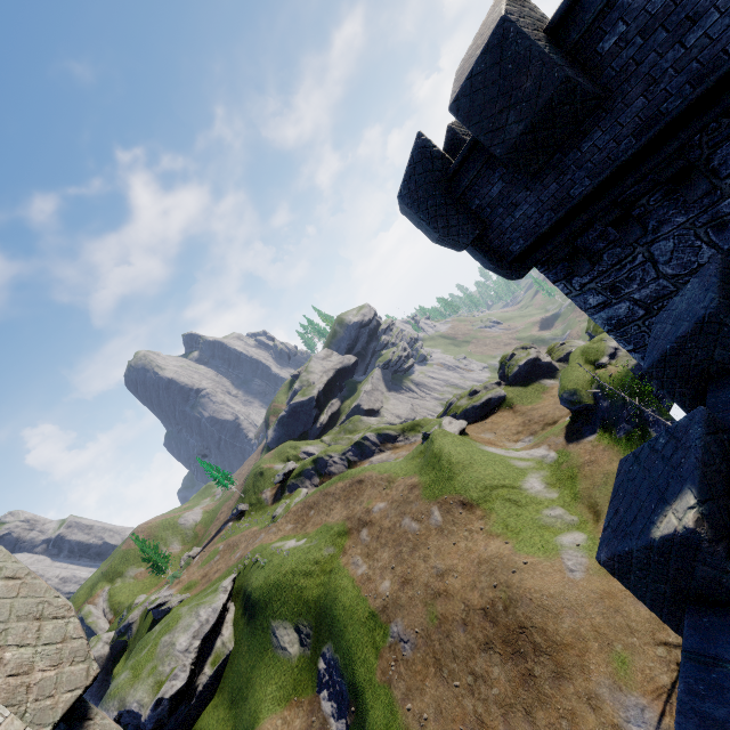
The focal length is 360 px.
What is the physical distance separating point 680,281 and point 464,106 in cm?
496

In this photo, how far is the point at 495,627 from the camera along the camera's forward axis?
1819 cm

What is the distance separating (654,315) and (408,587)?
2333cm

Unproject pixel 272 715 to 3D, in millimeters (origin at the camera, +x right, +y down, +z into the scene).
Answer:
(-6634, 25029, 26047)

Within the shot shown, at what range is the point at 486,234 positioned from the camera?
7.64 m

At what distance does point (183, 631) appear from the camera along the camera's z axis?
111 ft

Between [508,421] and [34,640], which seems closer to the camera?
[34,640]

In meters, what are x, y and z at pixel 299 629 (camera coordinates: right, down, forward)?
(-5.33, 21.48, 29.69)

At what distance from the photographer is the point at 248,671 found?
30016 millimetres

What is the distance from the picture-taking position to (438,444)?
1342 inches

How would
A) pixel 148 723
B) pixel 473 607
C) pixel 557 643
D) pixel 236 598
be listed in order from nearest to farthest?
pixel 557 643, pixel 473 607, pixel 148 723, pixel 236 598

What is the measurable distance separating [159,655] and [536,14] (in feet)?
151

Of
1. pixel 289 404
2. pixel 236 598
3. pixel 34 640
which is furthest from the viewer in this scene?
pixel 289 404

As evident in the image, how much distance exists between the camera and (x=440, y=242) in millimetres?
8422

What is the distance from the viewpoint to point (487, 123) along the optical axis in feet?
19.2

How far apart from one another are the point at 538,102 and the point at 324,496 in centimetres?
4322

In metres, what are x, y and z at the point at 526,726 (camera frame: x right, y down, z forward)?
(6.62, 14.81, 14.97)

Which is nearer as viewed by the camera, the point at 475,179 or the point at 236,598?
the point at 475,179

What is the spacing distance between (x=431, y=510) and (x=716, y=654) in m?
27.1

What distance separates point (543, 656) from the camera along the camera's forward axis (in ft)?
53.0

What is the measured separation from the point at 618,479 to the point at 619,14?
231 inches

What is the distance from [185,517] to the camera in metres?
73.5

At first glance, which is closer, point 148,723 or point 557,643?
point 557,643
